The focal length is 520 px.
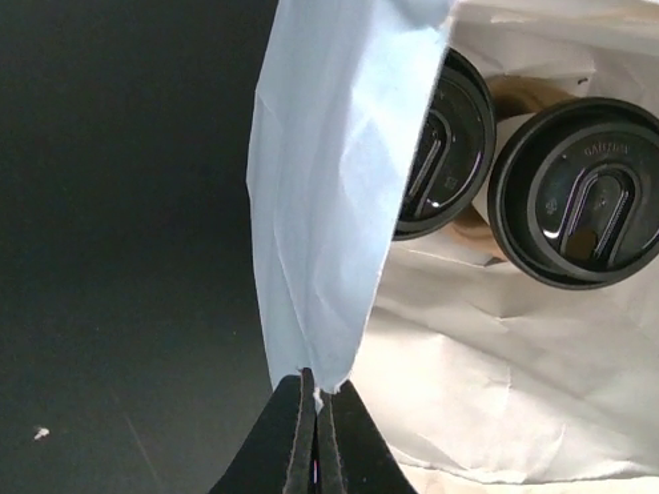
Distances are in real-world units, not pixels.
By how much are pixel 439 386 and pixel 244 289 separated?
154 millimetres

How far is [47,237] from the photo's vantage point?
0.319m

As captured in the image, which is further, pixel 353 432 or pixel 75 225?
pixel 75 225

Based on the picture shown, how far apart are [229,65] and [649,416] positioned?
313 mm

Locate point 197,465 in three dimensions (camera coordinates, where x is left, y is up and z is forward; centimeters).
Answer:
(7.9, -13.0, 31.5)

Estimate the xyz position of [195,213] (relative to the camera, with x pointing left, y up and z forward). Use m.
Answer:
(0.088, 0.022, 0.337)

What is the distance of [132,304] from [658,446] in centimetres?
28.0

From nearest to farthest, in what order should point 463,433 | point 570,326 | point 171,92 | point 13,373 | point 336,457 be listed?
1. point 336,457
2. point 463,433
3. point 570,326
4. point 13,373
5. point 171,92

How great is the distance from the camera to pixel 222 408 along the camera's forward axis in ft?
1.059

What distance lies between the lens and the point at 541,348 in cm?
24.6

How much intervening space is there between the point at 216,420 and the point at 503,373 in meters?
0.177

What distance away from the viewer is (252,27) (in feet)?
1.192

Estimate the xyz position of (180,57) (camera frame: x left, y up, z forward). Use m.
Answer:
(0.103, 0.130, 0.351)

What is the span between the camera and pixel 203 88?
1.150 feet

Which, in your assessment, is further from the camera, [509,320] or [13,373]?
[13,373]

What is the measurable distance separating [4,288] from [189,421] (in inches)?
5.45

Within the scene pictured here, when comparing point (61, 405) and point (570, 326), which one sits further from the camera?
point (61, 405)

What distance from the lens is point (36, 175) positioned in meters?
0.323

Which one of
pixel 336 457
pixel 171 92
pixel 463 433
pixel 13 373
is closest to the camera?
pixel 336 457

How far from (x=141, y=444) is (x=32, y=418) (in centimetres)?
6.5

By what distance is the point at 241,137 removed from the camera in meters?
0.350

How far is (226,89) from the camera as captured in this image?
0.354 m

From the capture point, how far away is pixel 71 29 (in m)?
0.340
